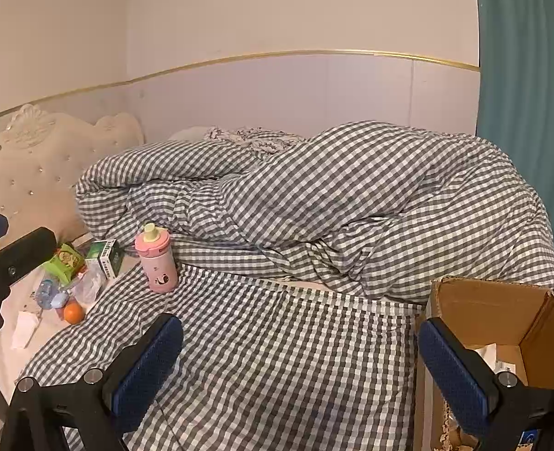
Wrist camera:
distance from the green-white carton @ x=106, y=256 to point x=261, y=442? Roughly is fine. 58 centimeters
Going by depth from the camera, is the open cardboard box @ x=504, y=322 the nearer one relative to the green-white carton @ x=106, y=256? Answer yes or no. yes
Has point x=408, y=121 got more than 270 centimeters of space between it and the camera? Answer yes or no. no
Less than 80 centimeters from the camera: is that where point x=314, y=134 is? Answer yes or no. no
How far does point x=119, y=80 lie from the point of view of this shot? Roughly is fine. 153 centimeters
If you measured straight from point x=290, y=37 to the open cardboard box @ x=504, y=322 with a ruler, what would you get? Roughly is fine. 140 centimeters
